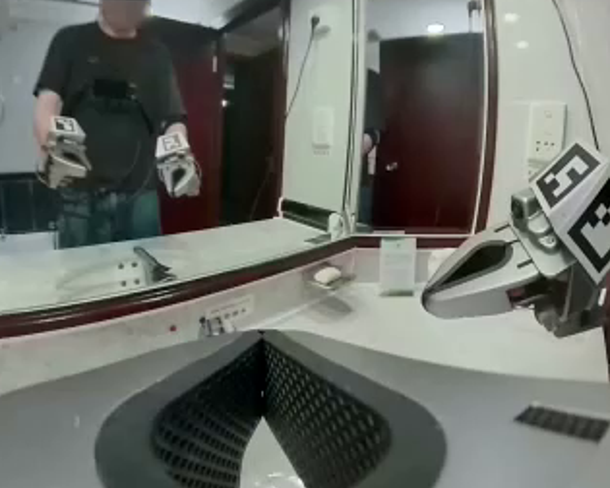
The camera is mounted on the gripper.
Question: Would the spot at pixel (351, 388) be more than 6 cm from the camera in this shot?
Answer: Yep.

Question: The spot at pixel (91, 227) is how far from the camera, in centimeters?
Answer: 84.7 cm, roughly.

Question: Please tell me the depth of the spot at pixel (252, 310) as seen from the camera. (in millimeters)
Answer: Roughly 547 mm.

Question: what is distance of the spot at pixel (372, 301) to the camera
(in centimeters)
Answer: Looks like 69.6 cm.

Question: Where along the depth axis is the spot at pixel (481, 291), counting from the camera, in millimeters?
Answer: The spot at pixel (481, 291) sits about 234 mm away.

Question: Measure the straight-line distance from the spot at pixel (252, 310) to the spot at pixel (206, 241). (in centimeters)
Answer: Around 52.1 cm.

